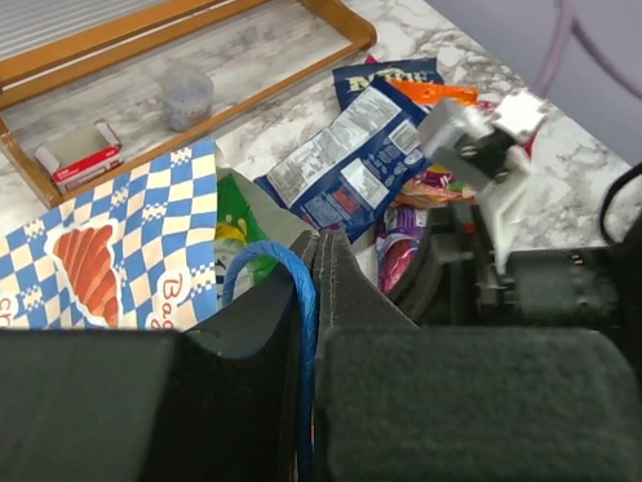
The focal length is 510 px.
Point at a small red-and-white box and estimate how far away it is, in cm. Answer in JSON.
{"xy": [74, 159], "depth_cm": 54.0}
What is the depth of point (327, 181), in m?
0.541
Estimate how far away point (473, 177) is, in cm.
23.0
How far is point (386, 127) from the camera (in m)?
0.547
